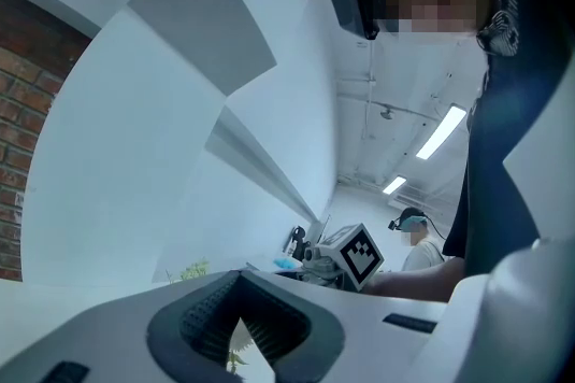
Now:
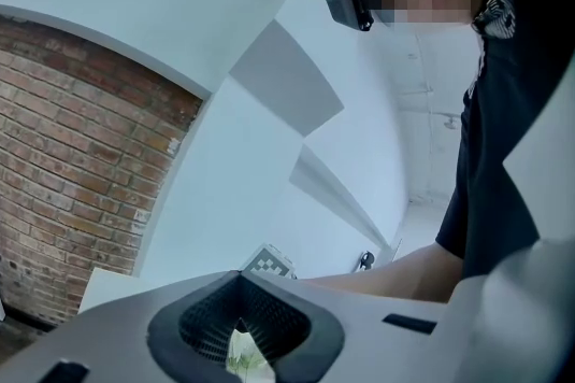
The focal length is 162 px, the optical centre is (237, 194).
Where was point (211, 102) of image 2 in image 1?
[98, 40]
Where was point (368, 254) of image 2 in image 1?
[299, 229]
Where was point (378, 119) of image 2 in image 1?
[315, 99]
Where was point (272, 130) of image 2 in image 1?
[181, 81]
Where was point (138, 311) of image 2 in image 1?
on the gripper
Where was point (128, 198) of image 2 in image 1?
[5, 178]
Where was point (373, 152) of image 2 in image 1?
[306, 130]
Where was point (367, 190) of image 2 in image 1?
[297, 168]
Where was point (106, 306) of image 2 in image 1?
on the gripper
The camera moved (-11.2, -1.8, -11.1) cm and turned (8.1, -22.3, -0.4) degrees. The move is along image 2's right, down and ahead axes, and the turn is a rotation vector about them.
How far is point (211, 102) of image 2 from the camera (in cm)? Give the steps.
Same point in image 1: (98, 40)
Lens distortion: too large to triangulate
Estimated depth ≈ 44.0 cm
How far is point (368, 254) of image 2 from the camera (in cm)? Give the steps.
Same point in image 1: (299, 229)
Lens distortion: too large to triangulate
Estimated depth ≈ 211.7 cm
